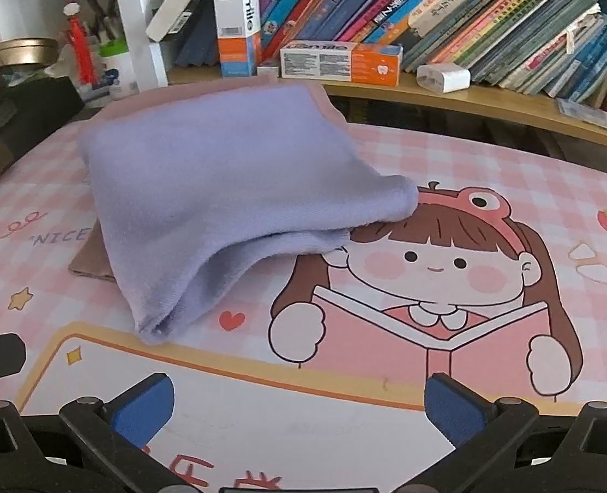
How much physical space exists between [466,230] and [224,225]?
0.189m

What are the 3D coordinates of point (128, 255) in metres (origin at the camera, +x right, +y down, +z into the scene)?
(-0.111, 0.004, 0.244)

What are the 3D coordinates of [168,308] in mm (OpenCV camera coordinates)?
(-76, 34, 219)

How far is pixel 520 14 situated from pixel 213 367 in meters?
0.502

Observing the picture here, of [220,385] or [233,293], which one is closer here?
[220,385]

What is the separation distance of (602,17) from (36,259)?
2.213 ft

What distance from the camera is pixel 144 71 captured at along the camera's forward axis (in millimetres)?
487

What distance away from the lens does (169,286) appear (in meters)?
0.221

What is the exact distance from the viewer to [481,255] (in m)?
0.286

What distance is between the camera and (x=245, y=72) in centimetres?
49.0

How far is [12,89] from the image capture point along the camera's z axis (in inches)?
20.09

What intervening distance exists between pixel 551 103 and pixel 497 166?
16.2 cm

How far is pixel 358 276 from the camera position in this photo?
0.906 feet

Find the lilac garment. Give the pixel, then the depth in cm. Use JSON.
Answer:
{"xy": [229, 190], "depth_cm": 27.4}

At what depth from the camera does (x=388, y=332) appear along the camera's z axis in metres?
0.240

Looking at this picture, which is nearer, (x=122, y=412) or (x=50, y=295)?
(x=122, y=412)

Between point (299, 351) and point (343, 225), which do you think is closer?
point (299, 351)

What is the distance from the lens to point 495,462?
2.39 inches
